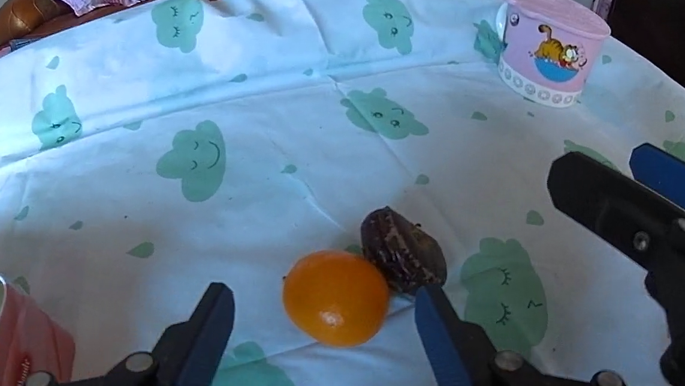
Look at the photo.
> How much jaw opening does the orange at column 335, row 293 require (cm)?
Around 3.9 cm
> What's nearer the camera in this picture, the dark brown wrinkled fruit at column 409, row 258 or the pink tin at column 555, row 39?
The dark brown wrinkled fruit
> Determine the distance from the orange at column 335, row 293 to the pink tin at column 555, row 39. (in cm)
Around 26.0 cm
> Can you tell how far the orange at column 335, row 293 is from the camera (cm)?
Around 12.2 cm
